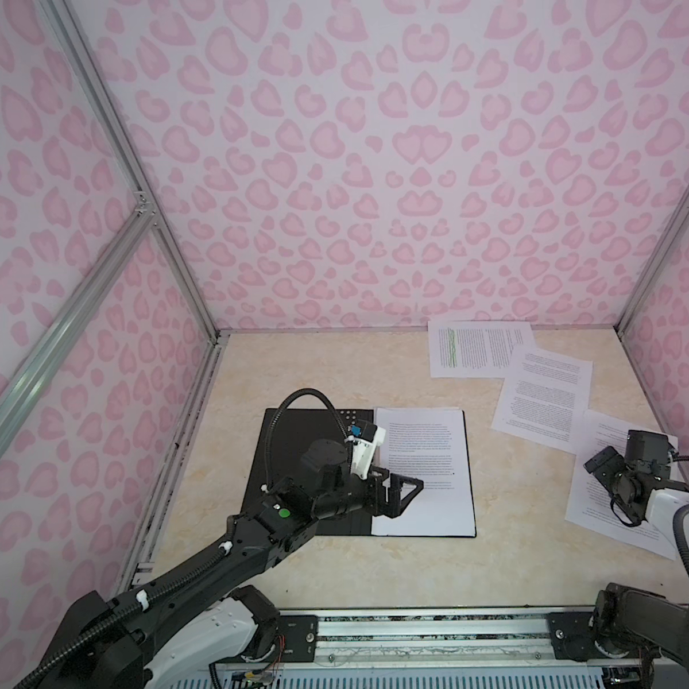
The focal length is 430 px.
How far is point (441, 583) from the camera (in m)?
0.812
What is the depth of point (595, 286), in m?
1.163
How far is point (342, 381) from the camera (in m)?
1.120
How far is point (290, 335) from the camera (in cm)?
123.3
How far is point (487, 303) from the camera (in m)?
1.205
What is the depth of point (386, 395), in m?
1.091
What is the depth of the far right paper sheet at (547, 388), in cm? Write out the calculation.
Edge pixels: (503, 385), (591, 392)
True size ≈ 22.1 cm
Size in the image = √((591 − 503)² + (392 − 385)²) = 88 px
Distance from the camera = focal length × true size ÷ size in the image = 430 × 22.1 ÷ 88 = 108.0 cm
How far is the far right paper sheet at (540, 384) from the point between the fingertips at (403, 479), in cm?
51.5
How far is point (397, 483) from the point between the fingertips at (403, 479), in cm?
10.1
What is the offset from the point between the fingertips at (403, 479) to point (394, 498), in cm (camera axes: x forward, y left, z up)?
-10.3, 1.7, -0.4
